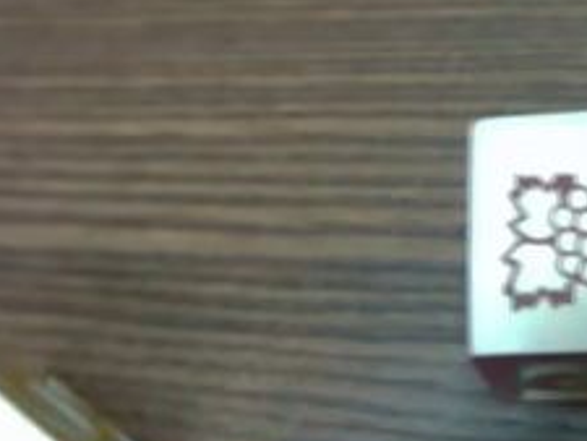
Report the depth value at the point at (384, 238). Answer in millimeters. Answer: 135 millimeters
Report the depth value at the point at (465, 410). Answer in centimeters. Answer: 12.0 centimeters
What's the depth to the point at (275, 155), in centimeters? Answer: 14.8 centimeters
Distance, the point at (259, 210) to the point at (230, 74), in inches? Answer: 1.1 inches
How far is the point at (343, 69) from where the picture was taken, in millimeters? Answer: 151 millimeters
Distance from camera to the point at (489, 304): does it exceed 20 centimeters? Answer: no
